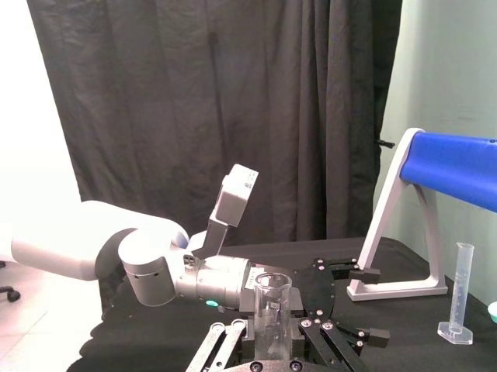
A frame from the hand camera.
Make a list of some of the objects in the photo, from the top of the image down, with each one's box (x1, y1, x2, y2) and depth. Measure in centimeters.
- black curtain: [28, 0, 401, 244], 115.4 cm
- clear graduated cylinder: [438, 243, 474, 345], 41.2 cm
- clear graduated cylinder: [254, 273, 292, 360], 12.8 cm

